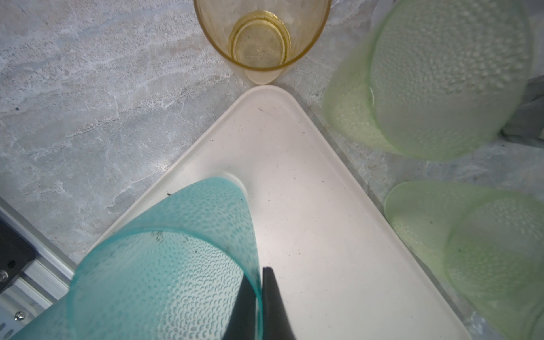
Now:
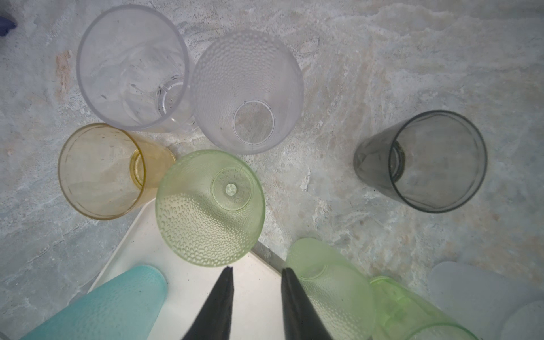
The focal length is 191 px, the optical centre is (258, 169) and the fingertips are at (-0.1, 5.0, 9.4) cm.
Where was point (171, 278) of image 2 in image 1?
[250, 194]
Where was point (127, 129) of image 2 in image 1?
out of view
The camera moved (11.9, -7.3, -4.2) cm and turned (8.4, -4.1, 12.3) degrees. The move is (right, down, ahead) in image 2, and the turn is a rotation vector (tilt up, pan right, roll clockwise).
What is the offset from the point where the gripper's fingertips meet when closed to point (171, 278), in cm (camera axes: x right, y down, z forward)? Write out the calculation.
Match in image 1: (250, 194)
Lens distortion: small
Without the rotation = (250, 194) rotated by (-8.4, 4.1, -12.3) degrees = (272, 223)
Shift in x = 272 − 171 = 101 px
Pixels from centre = 272 − 258 = 14 px
Depth = (focal length × move right − pixels from centre × move ahead) / shift = (191 × 11.9 − 14 × (-4.2)) / 101 = (2272.9 − (-58.8)) / 101 = 2331.7 / 101 = 23.1 cm
Right of the camera ≈ -10.4 cm
Down from the camera ≈ 12.3 cm
Offset = (right, down, depth) − fingertips = (-10.4, 12.3, 23.1) − (-0.1, 5.0, 9.4) = (-10.3, 7.3, 13.7) cm
Would the fingertips close on that exact spot? no
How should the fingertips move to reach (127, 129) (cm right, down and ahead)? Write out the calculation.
Match in image 1: out of view, so can't triangulate
Depth by eye ≈ 14.3 cm
Right of the camera ≈ -9.8 cm
Down from the camera ≈ -2.8 cm
Offset = (right, down, depth) − fingertips = (-9.8, -2.8, 14.3) − (-0.1, 5.0, 9.4) = (-9.7, -7.8, 4.9) cm
Would the fingertips close on that exact spot? no
